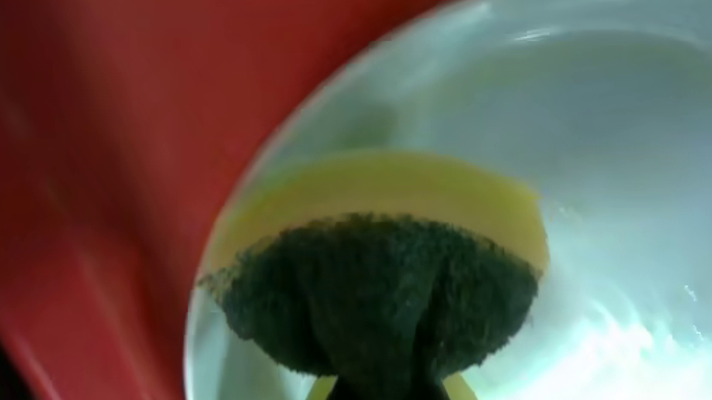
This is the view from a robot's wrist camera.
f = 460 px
Which is at less depth: pixel (72, 19) or the yellow sponge near (379, 283)? Answer: The yellow sponge near (379, 283)
Estimate the distance between the camera and pixel (144, 61). In inches, please. Answer: Approximately 4.0 inches
Tell me which of pixel (329, 296) and pixel (615, 157) is more distant from the lens. Answer: Pixel (615, 157)
Range to pixel (120, 115), in inches? Answer: Approximately 4.2 inches
Tell me the distance from the camera to pixel (9, 105). In inches, please. Answer: Approximately 4.1 inches
How far back from the lens is pixel (194, 371), in inches? Answer: Approximately 4.8 inches
